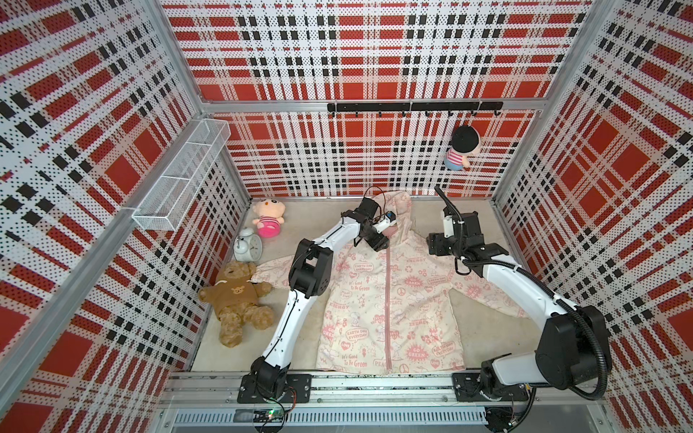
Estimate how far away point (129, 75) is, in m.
0.651
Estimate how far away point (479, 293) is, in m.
0.910
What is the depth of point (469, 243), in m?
0.665
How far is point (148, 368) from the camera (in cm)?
70.0
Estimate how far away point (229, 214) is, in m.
1.139
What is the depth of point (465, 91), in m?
0.900
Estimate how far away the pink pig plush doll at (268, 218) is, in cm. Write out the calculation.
Edge pixels: (268, 198), (268, 237)
True span ≈ 16.4 cm
Span in pixels = 237 - 198 = 39 px
Focal length ≈ 260 px
Distance from the camera = focal length * true span / span in pixels = 260 * 16.4 / 39 = 109.3 cm
